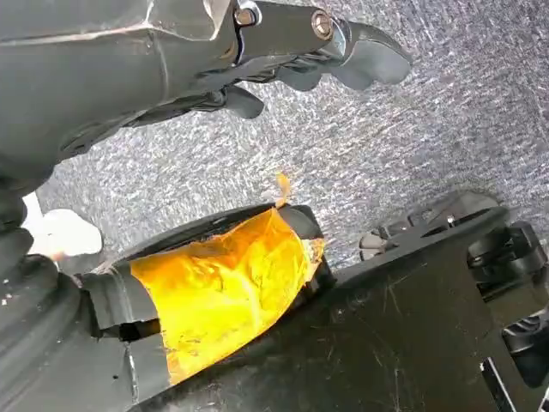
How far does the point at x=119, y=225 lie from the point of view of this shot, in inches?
39.0 inches
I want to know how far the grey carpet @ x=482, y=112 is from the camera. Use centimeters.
49.7 centimeters
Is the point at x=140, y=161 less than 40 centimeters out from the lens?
no
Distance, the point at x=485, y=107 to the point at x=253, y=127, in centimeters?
40.3 centimeters
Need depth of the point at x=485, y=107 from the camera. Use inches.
19.5 inches
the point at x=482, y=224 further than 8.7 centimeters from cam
yes
